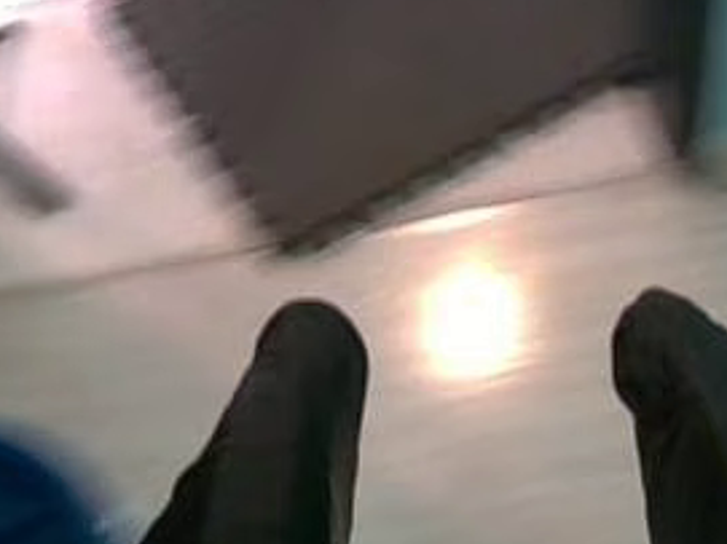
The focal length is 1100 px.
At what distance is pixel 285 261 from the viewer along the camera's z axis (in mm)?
1113

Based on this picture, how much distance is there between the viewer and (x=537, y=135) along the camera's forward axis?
3.778 feet

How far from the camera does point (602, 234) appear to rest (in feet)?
3.433

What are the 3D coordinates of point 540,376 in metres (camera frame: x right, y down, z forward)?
(0.155, 0.090, 0.960)

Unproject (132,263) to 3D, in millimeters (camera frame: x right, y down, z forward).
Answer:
(-237, -10, 1151)

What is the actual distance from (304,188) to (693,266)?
1.346 ft

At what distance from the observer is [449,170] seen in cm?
115.4

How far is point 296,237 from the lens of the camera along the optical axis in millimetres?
1120

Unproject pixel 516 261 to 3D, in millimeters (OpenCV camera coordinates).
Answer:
(148, -11, 1047)

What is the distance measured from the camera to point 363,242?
1107 millimetres

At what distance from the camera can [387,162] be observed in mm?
1162

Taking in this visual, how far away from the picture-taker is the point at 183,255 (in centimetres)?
114.2

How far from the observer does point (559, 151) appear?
1128mm
